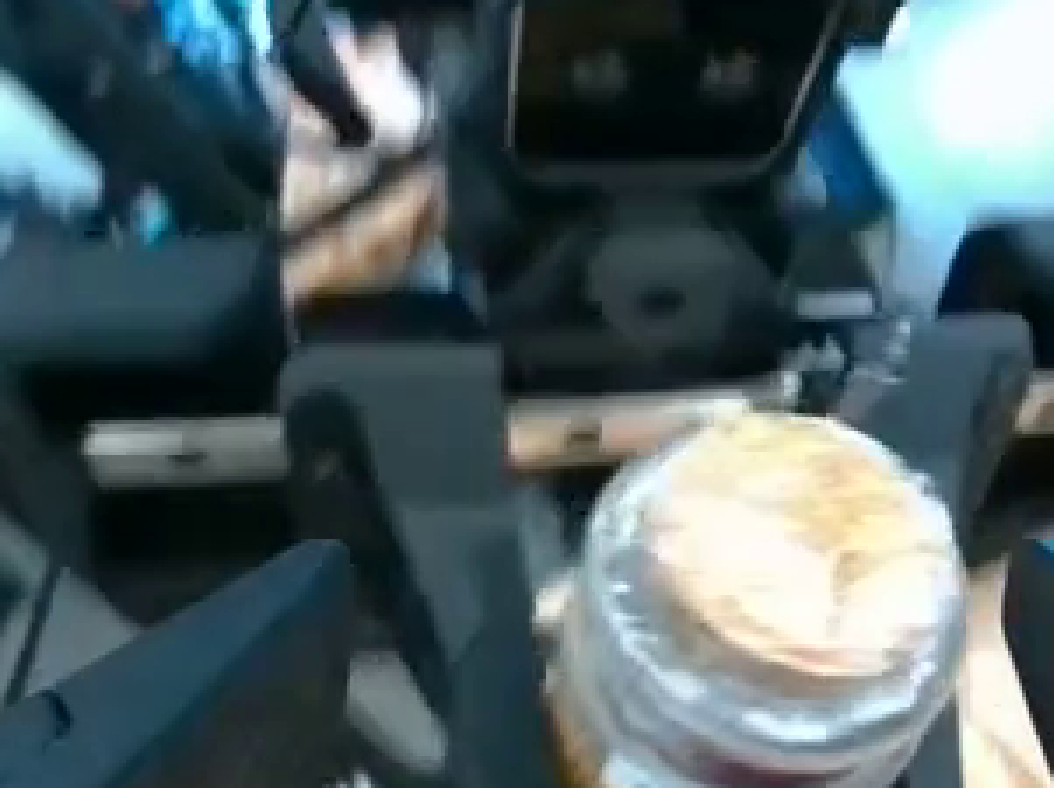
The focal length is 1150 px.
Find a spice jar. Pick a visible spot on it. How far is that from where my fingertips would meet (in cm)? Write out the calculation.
Where the fingertips would meet: pixel (706, 600), depth: about 10.9 cm
Spice jar: pixel (761, 639), depth: about 9.7 cm
Forward = object depth - fingertip depth = 9.7 - 10.9 = -1.2 cm
Right of the fingertips: about 0.4 cm
Down from the fingertips: about 0.1 cm
Straight-line distance = sqrt(forward^2 + right^2 + down^2) = sqrt((-1.2)^2 + 0.4^2 + 0.1^2) = 1.3 cm
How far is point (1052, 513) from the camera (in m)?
0.206
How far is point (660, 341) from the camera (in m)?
0.175
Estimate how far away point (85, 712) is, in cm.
7.1
